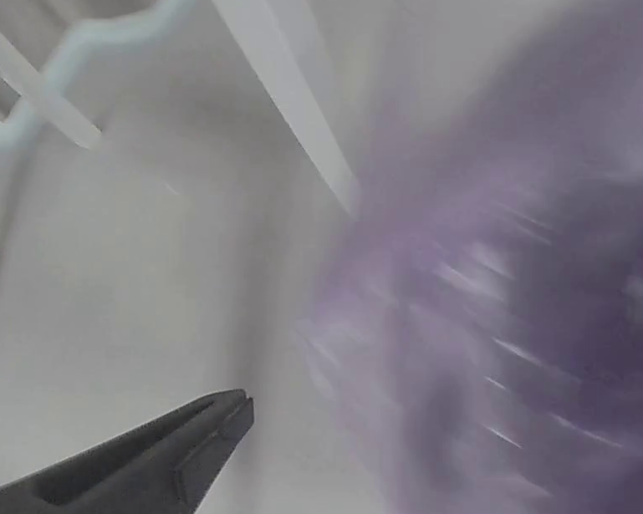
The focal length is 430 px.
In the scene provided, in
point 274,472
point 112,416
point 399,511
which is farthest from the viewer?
point 112,416

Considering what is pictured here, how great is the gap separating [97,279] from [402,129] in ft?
1.096

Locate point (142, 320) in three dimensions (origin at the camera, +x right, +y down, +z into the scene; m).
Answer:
(-0.165, 0.060, 0.405)

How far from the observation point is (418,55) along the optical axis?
1.324 feet

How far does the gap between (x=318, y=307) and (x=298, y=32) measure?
0.752 feet

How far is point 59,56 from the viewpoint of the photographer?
0.577m

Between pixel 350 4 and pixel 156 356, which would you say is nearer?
pixel 156 356

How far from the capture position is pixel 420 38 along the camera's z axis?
0.411 meters

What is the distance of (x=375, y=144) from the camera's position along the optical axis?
15.21 inches

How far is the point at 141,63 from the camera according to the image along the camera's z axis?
0.531 meters

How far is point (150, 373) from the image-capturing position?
1.266 ft

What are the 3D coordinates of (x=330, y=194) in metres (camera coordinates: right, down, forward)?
(0.007, -0.054, 0.383)

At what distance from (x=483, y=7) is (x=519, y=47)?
0.073 m

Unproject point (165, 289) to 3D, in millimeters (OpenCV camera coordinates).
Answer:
(-142, 32, 406)

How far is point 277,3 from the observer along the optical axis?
0.148 metres

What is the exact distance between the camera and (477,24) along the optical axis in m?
0.395

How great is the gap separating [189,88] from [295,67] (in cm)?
35.8

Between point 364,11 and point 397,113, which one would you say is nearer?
point 397,113

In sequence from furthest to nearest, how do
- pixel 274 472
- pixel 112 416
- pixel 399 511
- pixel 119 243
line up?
pixel 119 243
pixel 112 416
pixel 274 472
pixel 399 511

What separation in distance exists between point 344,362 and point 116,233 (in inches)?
10.73

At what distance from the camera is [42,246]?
478 millimetres

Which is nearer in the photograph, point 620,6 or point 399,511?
point 399,511

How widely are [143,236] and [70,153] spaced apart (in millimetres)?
187
